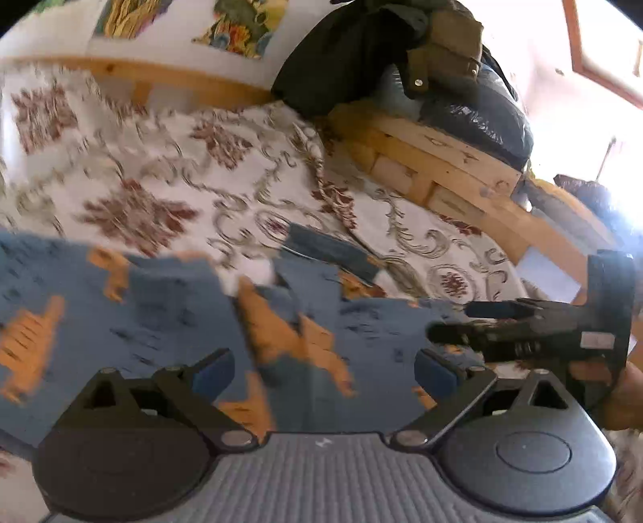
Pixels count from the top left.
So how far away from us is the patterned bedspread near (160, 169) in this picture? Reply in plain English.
I'd say 16.3 inches.

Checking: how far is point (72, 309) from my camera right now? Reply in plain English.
It's about 6.2 inches away.

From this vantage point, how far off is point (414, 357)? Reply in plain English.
Its depth is about 11.7 inches.

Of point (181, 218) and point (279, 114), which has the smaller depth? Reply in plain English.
Point (181, 218) is closer.

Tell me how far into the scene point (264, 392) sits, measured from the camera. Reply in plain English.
Maybe 7.5 inches.

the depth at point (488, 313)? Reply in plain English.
Around 11.1 inches.

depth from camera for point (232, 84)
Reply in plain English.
The camera is 26.9 inches from point (232, 84).

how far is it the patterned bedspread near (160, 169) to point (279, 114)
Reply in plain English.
approx 14.4 inches

